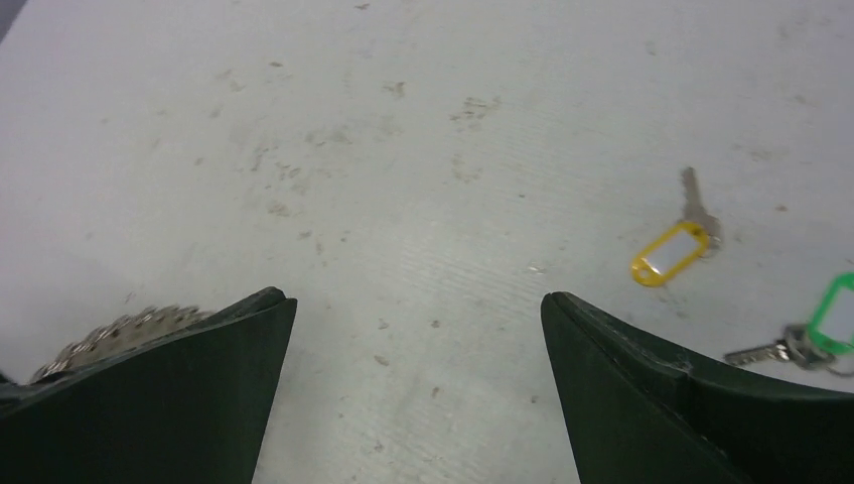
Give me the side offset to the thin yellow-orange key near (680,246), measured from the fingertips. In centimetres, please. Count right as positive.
+16
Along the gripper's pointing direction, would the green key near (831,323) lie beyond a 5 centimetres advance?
no
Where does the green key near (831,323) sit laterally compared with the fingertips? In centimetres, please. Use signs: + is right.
+22
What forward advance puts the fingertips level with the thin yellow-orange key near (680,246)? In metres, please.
0.09
